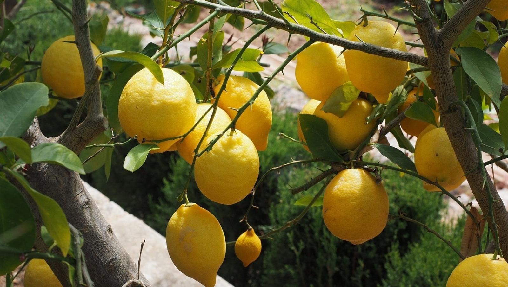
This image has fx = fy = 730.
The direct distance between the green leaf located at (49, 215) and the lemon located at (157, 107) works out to 15.8 centimetres.
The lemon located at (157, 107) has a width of 7.5 centimetres.
